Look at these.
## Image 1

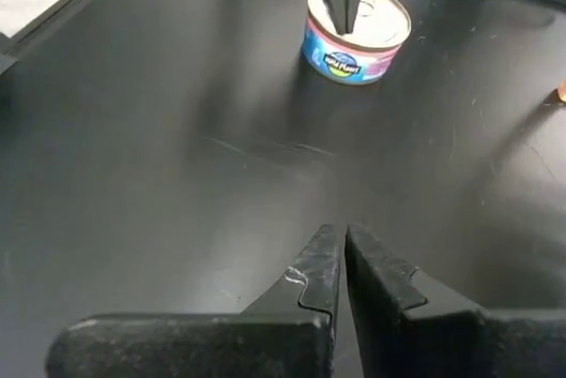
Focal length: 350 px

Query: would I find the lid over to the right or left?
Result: Right.
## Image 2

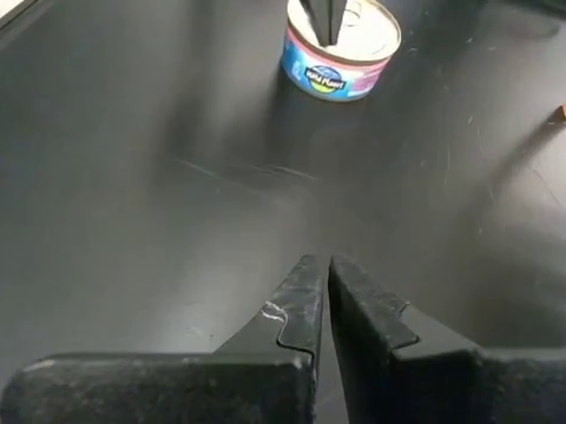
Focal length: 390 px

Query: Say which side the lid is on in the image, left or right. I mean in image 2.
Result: Right.
